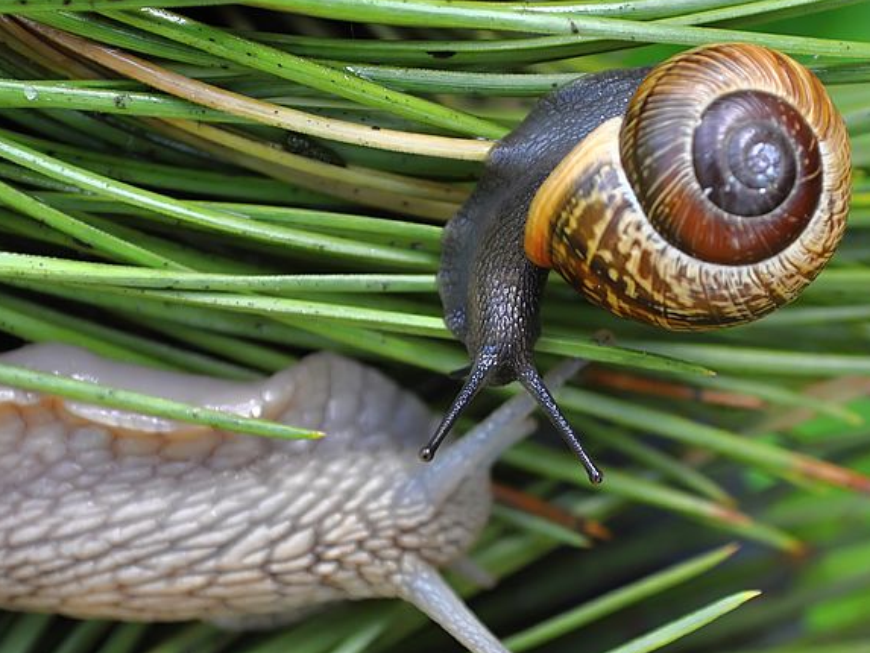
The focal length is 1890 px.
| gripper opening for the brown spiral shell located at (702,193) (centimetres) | 2 |
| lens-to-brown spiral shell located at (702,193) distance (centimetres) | 12 |
